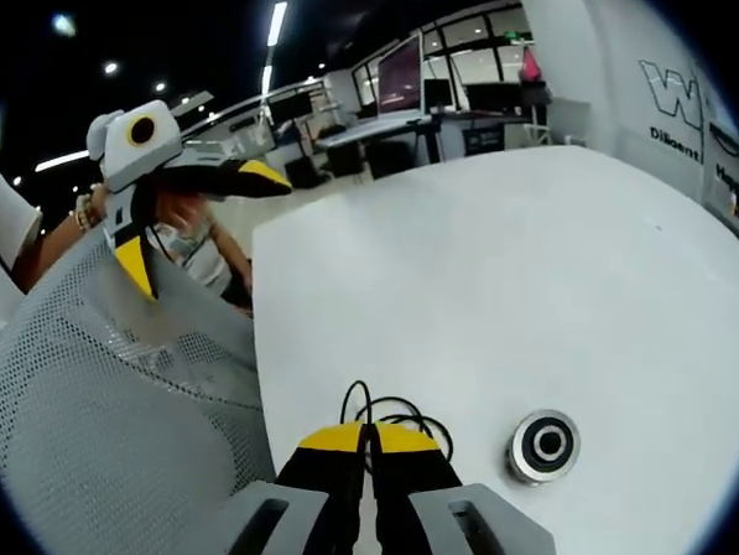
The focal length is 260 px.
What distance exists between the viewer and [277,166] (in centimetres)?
329.9

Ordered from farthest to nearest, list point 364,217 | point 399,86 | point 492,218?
point 399,86 → point 364,217 → point 492,218

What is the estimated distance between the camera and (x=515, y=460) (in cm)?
9.0

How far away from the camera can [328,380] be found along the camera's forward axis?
17.7 centimetres

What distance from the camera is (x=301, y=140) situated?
3.313 m

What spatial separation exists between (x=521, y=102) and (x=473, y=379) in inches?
101.50

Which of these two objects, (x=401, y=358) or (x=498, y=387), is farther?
(x=401, y=358)

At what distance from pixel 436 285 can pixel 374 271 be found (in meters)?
0.068

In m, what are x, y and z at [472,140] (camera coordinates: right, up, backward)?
(0.795, 1.076, -1.733)

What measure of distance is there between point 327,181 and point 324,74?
8.492 ft

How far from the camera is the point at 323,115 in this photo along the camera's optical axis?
365.8 cm

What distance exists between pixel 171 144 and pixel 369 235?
0.842ft

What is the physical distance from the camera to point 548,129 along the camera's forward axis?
5.268 feet

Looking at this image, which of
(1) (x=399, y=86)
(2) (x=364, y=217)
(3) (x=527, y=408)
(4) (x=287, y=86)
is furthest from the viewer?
(4) (x=287, y=86)

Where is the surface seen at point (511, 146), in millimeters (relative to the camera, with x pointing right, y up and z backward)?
(1190, 1117, -1773)

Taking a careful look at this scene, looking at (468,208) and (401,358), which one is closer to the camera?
(401,358)

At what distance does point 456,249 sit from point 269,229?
1.082ft

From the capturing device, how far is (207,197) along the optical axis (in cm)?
19.6

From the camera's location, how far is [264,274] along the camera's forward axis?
32.0 cm

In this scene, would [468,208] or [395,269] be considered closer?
[395,269]

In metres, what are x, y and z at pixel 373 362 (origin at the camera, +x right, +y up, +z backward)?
(0.003, -0.061, -0.183)

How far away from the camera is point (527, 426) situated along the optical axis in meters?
0.101
